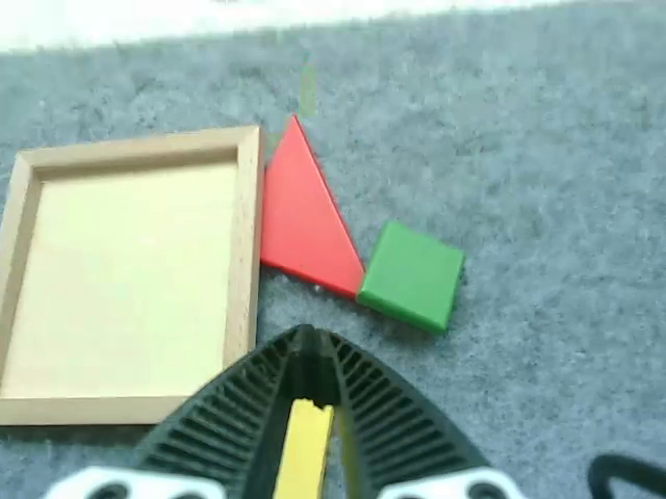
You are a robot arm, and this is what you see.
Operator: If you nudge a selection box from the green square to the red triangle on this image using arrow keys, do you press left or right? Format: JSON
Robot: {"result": "left"}
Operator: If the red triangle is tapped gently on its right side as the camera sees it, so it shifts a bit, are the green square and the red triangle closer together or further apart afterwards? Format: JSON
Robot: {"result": "further apart"}
